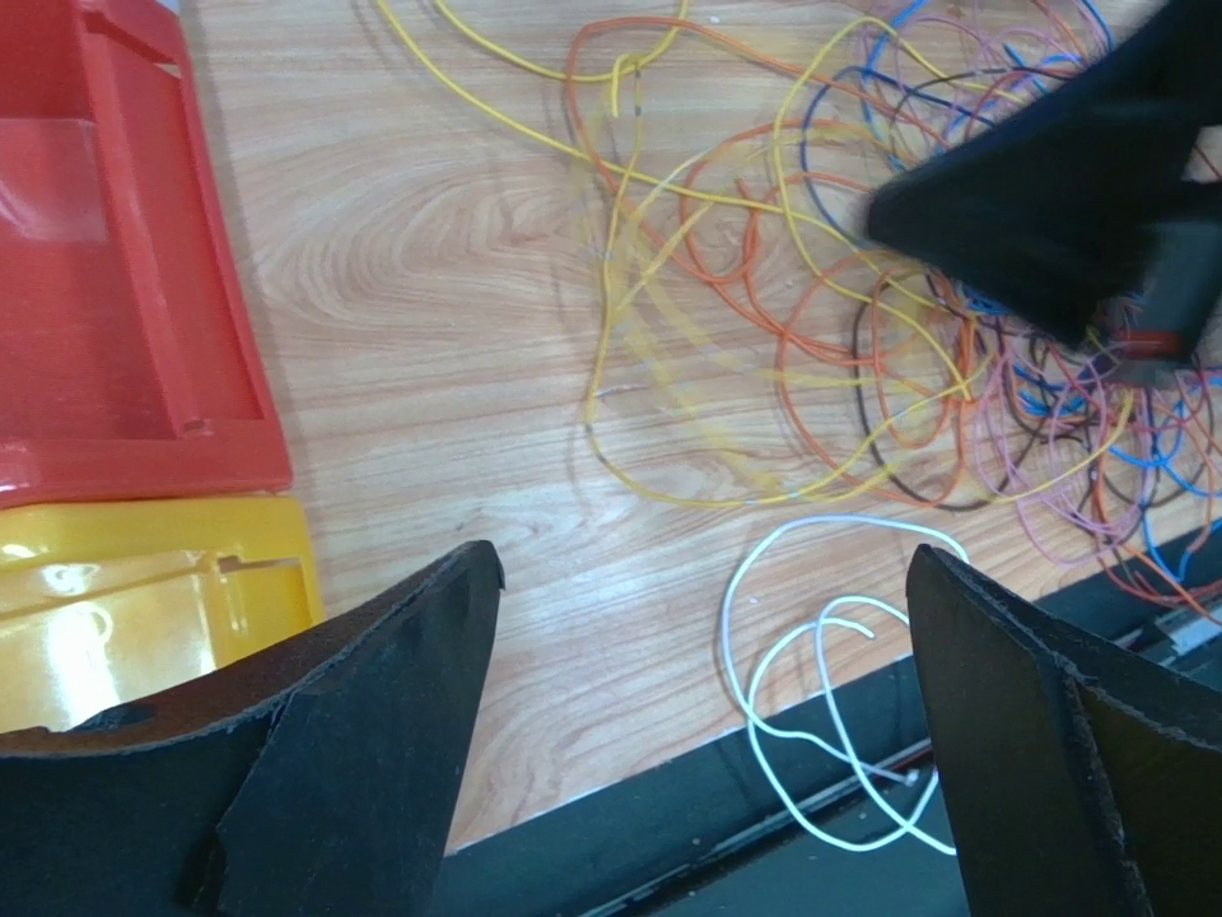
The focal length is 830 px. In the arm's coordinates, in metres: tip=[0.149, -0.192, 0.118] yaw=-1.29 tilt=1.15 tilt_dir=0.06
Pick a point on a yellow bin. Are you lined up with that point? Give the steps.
Yellow bin: at (64, 606)
Spot straight below the gripper: (535, 601)
Gap right in the picture ~ -0.111 m
Gap up in the picture ~ -0.006 m
Picture right, in the arm's axes = (cos(yaw), sin(yaw)) = (cos(-1.29), sin(-1.29)) = (0.277, -0.961)
Picture up, in the arm's axes = (-sin(yaw), cos(yaw)) = (0.961, 0.277)
Move = gap right * picture right + gap up * picture up = -0.111 * (0.277, -0.961) + (-0.006) * (0.961, 0.277) = (-0.037, 0.105) m
Goal = tip + move = (0.149, -0.192) + (-0.037, 0.105) = (0.112, -0.087) m
Distance to move = sqrt((-0.037)**2 + 0.105**2) = 0.111 m
Lined up (within 0.02 m)? 0.111 >= 0.02, so no
